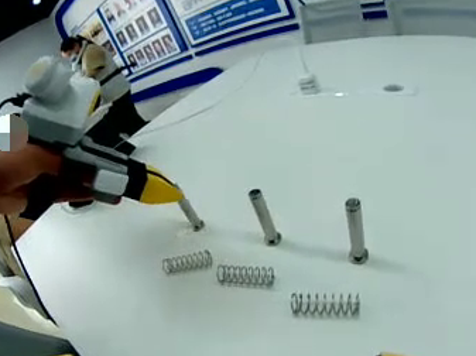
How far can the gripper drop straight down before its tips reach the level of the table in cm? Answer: Around 7.6 centimetres
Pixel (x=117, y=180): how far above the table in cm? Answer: Around 11.0 centimetres
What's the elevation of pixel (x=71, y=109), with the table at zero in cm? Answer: Around 18.7 centimetres
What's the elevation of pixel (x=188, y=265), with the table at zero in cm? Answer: Around 0.0 centimetres
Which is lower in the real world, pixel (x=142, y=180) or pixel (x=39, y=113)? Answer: Pixel (x=142, y=180)
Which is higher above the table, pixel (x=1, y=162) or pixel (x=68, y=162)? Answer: Pixel (x=1, y=162)
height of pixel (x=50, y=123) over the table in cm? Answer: Around 18.8 centimetres
